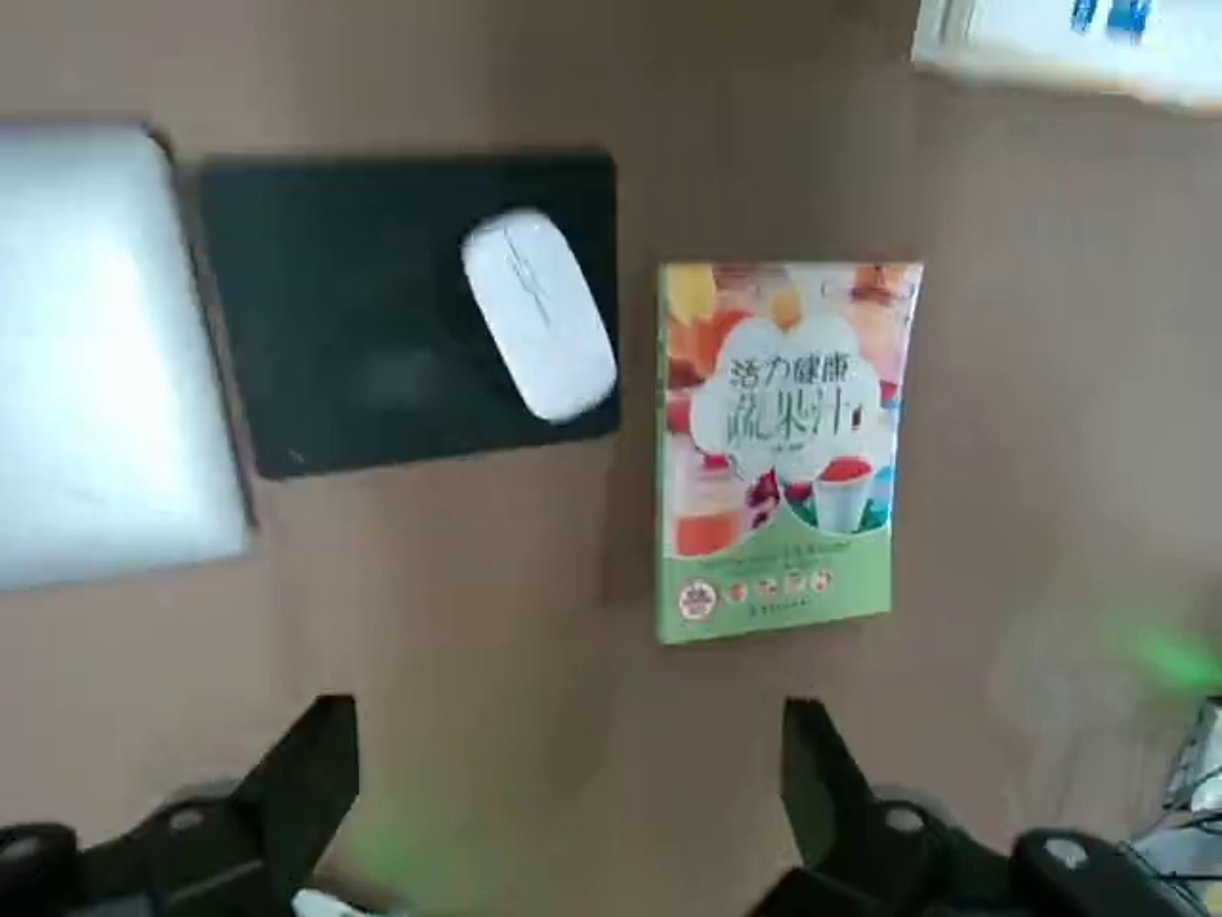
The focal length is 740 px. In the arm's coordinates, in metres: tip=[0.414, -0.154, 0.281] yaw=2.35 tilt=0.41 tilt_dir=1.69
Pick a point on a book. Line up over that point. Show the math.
Book: pixel (783, 358)
Going straight down, the gripper lands at: (437, 381)
Offset right in the picture ≈ 0.211 m
Offset up in the picture ≈ -0.002 m
Picture right, in the arm's axes = (cos(yaw), sin(yaw)) = (cos(2.35), sin(2.35)) = (-0.703, 0.711)
Picture up, in the arm's axes = (-sin(yaw), cos(yaw)) = (-0.711, -0.703)
Move = offset right × picture right + offset up × picture up = 0.211 × (-0.703, 0.711) + (-0.002) × (-0.711, -0.703) = (-0.147, 0.151) m
New position = tip + move = (0.414, -0.154) + (-0.147, 0.151) = (0.267, -0.003) m
Length of the move = √((-0.147)² + 0.151²) = 0.211 m
Lined up to begin with (within 0.02 m)? 0.211 ≥ 0.02, so no
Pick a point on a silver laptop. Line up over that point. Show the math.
Silver laptop: pixel (121, 482)
Going straight down, the gripper lands at: (437, 381)
Offset right in the picture ≈ -0.161 m
Offset up in the picture ≈ -0.036 m
Picture right, in the arm's axes = (cos(yaw), sin(yaw)) = (cos(2.35), sin(2.35)) = (-0.703, 0.711)
Picture up, in the arm's axes = (-sin(yaw), cos(yaw)) = (-0.711, -0.703)
Move = offset right × picture right + offset up × picture up = -0.161 × (-0.703, 0.711) + (-0.036) × (-0.711, -0.703) = (0.139, -0.089) m
New position = tip + move = (0.414, -0.154) + (0.139, -0.089) = (0.553, -0.243) m
Length of the move = √(0.139² + (-0.089)²) = 0.165 m
Lined up to begin with (within 0.02 m)? 0.165 ≥ 0.02, so no
